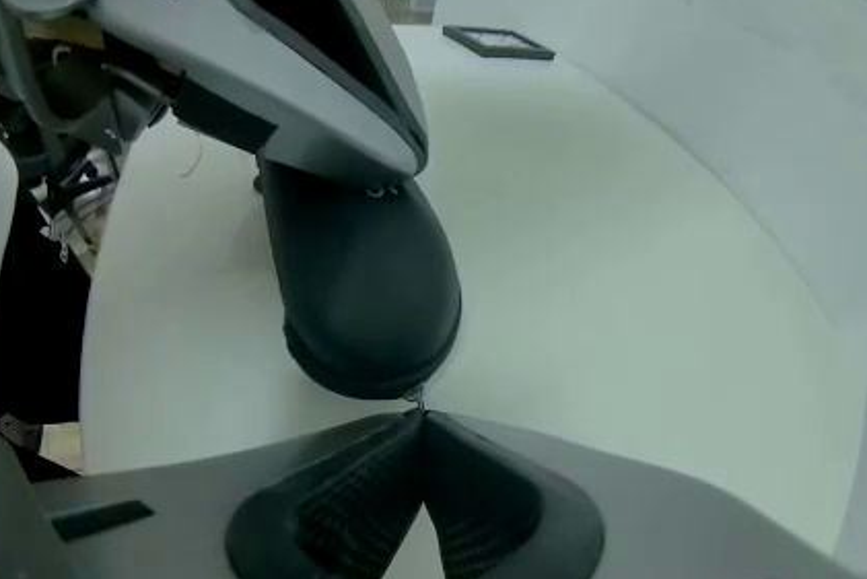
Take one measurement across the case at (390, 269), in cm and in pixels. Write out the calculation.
Actual span ≈ 6.2 cm
Endpoints: (278, 288), (453, 260)
Span in pixels = √((453 − 278)² + (288 − 260)²) = 177 px
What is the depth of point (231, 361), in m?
0.12
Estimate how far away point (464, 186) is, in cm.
20.9
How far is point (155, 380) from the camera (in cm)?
10.3
